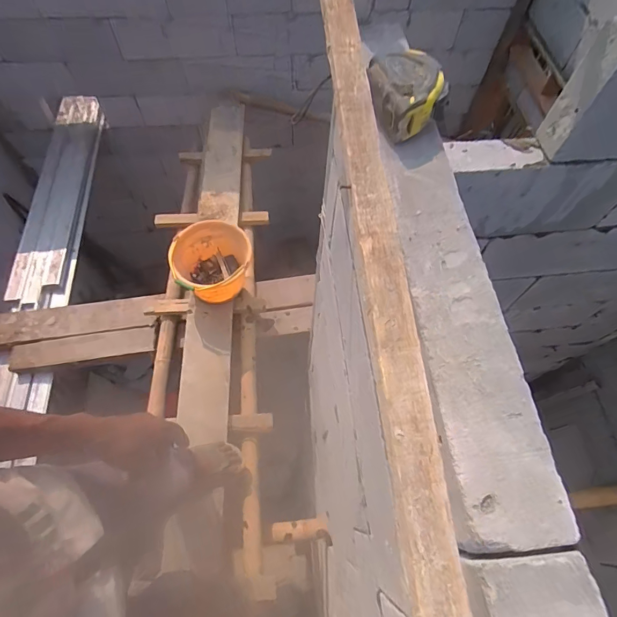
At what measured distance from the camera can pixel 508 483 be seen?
0.277 metres

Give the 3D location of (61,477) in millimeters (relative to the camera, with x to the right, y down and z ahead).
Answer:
(-284, 194, 453)

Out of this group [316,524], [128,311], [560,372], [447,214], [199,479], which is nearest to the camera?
[447,214]

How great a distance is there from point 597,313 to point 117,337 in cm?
185.5

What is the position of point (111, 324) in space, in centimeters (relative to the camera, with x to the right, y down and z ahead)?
(-82.7, 6.9, 165.3)

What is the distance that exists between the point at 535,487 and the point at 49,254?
2.170 metres

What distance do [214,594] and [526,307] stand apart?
1280mm

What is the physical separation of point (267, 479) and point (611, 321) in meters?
1.638

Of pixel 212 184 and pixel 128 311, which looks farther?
pixel 212 184

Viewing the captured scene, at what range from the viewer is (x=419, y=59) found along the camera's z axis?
419mm

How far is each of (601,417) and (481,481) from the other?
1.872 m

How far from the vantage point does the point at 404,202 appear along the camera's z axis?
1.271 feet

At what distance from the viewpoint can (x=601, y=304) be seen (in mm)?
1278

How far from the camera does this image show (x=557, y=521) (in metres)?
0.268

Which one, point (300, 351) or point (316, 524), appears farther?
point (300, 351)

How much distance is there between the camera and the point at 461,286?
0.349 metres

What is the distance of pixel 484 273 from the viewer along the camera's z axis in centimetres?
35.6

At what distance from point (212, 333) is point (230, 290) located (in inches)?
7.67

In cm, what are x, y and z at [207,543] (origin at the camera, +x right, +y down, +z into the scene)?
(-31.3, 72.7, 121.9)

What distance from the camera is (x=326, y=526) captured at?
138.3 centimetres

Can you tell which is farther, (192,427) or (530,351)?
(530,351)

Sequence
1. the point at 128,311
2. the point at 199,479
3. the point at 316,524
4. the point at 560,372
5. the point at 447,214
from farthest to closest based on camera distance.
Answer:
1. the point at 560,372
2. the point at 128,311
3. the point at 316,524
4. the point at 199,479
5. the point at 447,214

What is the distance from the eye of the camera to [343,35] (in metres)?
0.326
